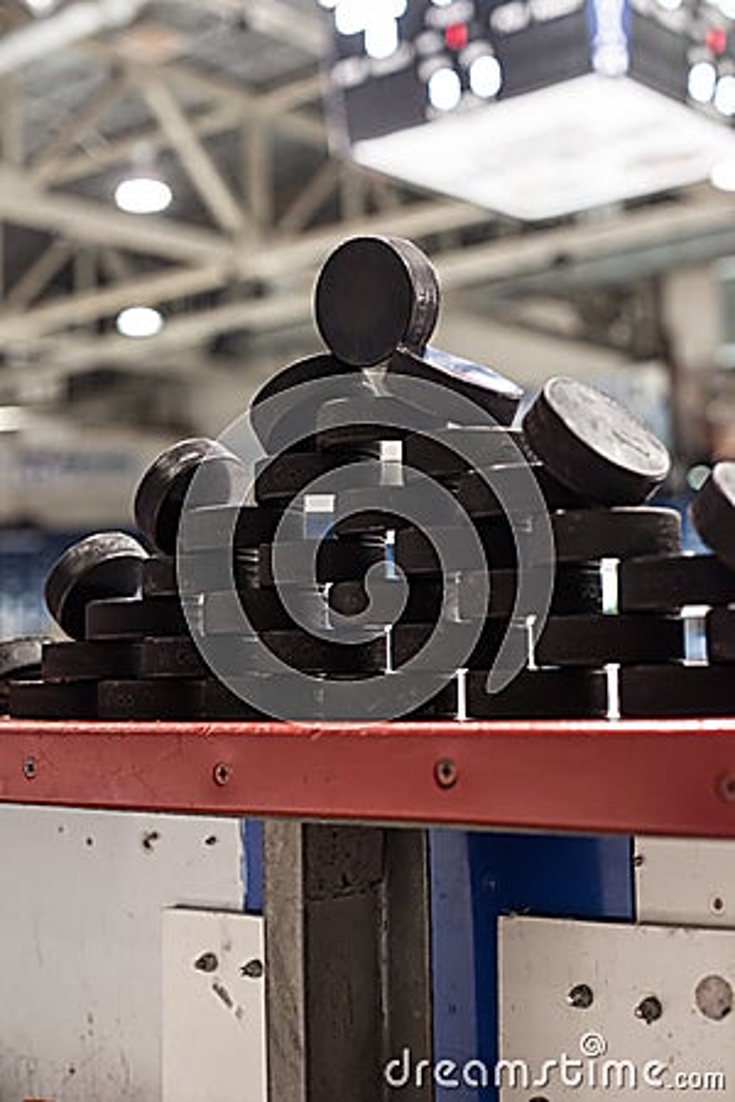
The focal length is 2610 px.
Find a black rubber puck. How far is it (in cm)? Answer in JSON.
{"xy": [616, 535], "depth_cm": 131.6}
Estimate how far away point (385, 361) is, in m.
1.430
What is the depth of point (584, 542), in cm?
132.4
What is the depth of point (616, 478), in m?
1.316
